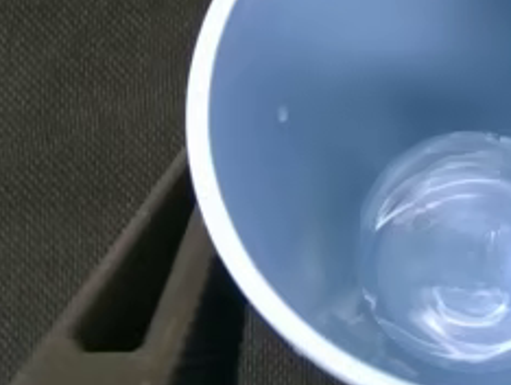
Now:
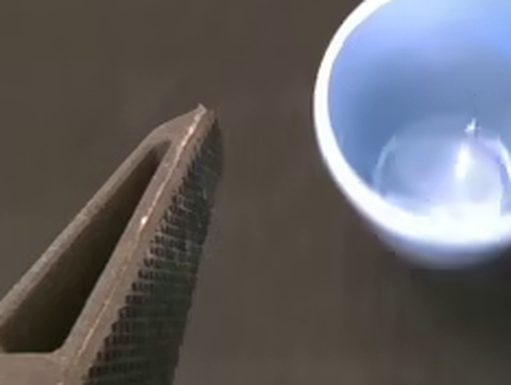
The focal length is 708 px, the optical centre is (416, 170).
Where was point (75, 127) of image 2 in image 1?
out of view
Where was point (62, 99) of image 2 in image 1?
out of view
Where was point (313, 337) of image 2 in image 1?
out of view
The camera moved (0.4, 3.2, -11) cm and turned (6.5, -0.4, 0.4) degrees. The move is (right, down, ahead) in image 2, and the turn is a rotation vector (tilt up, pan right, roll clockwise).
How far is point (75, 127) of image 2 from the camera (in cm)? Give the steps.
In image 1: out of view, so can't triangulate
Estimated depth ≈ 30.3 cm
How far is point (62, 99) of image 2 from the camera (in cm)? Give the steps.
In image 1: out of view, so can't triangulate
Estimated depth ≈ 30.7 cm
